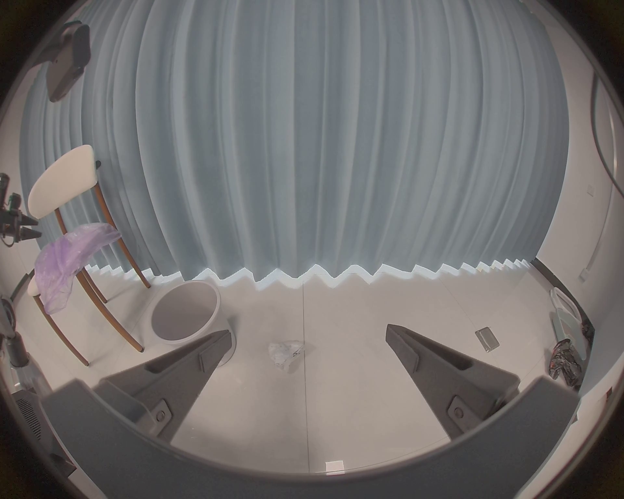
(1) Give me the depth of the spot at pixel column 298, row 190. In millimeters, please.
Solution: Seen from the camera, the spot at pixel column 298, row 190 lies at a depth of 572 mm.
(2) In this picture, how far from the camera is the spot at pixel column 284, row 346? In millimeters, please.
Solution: From where the picture was taken, the spot at pixel column 284, row 346 is about 497 mm away.
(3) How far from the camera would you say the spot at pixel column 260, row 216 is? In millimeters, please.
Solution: The camera is separated from the spot at pixel column 260, row 216 by 655 mm.
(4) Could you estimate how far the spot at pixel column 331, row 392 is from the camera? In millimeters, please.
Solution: The z-distance from the camera to the spot at pixel column 331, row 392 is 404 mm.
